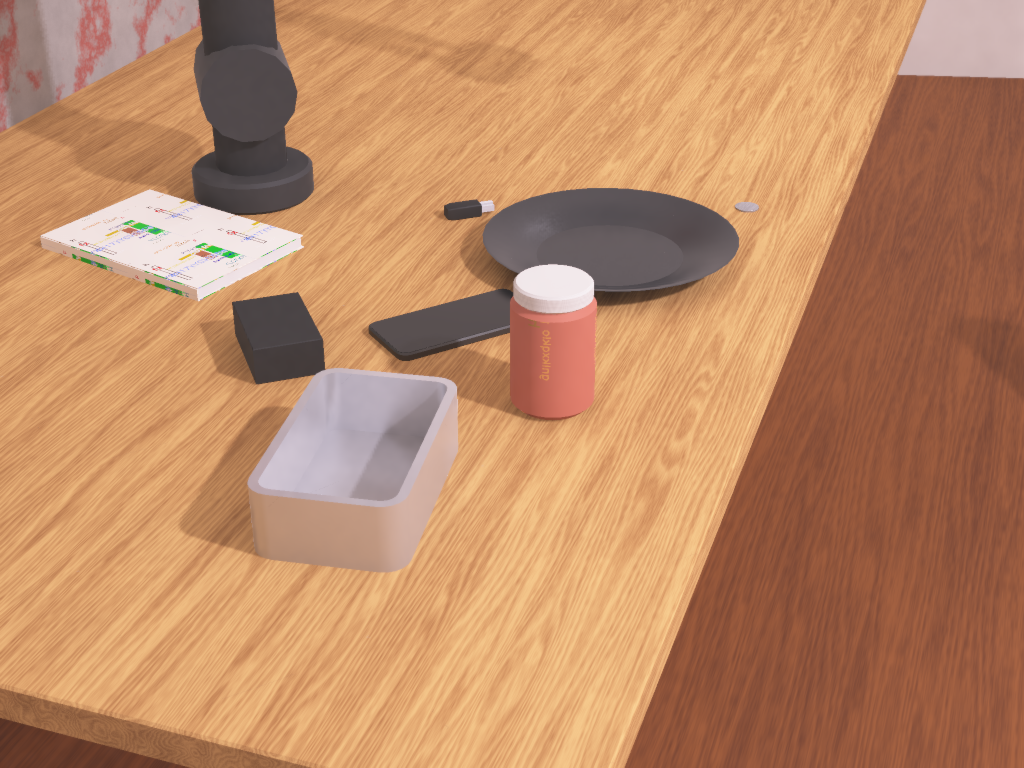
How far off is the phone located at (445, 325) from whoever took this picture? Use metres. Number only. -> 1.36
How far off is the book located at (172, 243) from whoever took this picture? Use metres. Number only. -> 1.51
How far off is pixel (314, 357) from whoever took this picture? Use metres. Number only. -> 1.29
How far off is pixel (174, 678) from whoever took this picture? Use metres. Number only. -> 0.95
